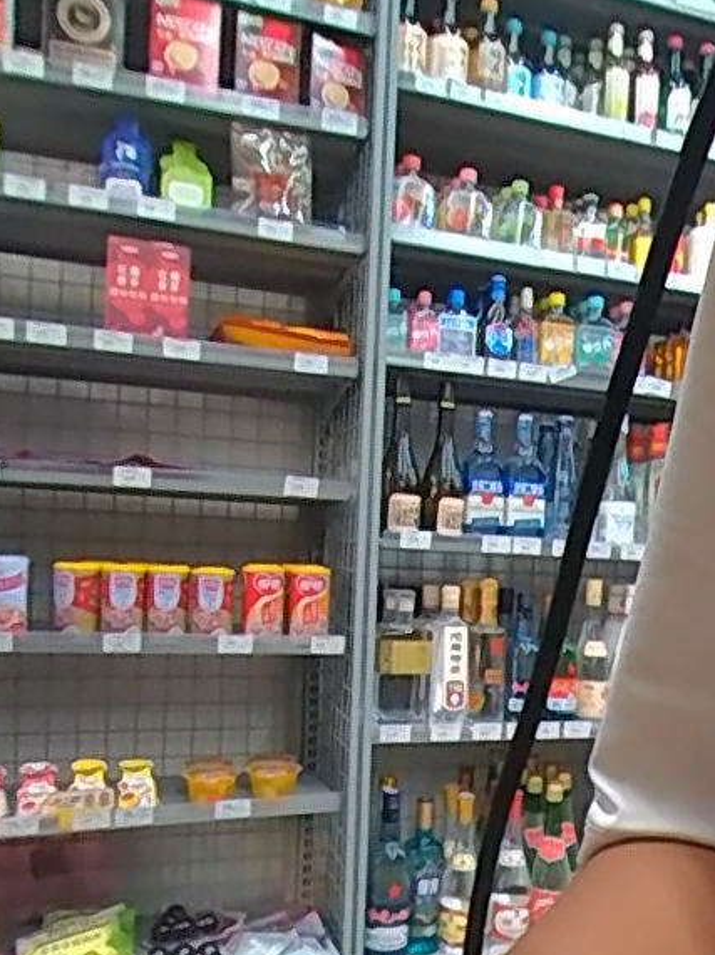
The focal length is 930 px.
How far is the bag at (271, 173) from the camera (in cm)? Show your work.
Endpoints: (269, 127), (269, 217)
Actual span ≈ 14.4 cm
Span in pixels = 217 - 127 = 90 px
Distance = focal length · actual span / span in pixels = 930 · 14.4 / 90 = 148.8 cm
